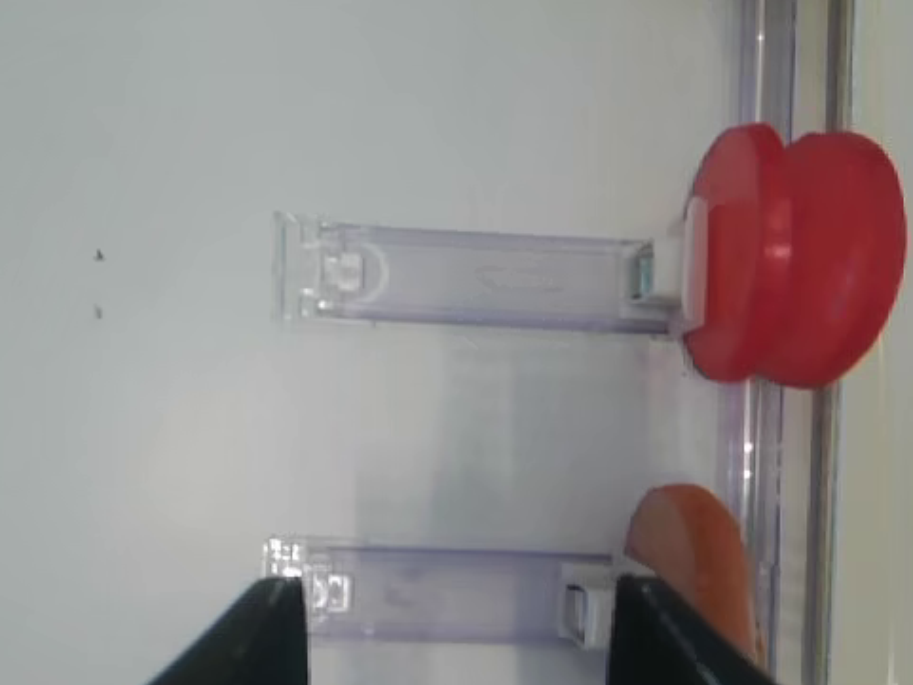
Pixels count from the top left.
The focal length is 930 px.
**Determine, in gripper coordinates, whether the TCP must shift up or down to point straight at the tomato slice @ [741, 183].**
up

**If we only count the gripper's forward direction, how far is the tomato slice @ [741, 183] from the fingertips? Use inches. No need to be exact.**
7 inches

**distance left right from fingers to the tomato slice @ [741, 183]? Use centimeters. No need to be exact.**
right: 9 centimeters

